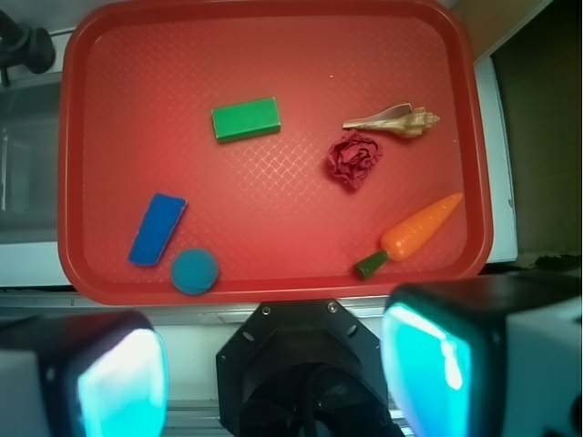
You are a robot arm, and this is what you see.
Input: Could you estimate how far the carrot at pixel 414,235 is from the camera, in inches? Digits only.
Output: 10.6
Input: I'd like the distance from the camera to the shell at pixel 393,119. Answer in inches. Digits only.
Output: 11.2
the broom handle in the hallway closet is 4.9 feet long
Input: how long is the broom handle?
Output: the broom handle is 4.9 feet long.
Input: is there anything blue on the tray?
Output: yes, there are blue things on the tray.
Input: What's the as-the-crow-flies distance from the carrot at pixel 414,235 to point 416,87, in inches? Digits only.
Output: 6.1
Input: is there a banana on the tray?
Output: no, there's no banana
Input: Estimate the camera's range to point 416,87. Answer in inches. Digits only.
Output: 11.8
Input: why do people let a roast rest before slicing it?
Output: resting helps the meat hold on to its juices when you cut it.
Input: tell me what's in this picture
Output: a red tray holds a green block, a blue block, a round blue object, a shell, a crinkly dark pink thing and a toy carrot, with gripper parts along the bottom edge.
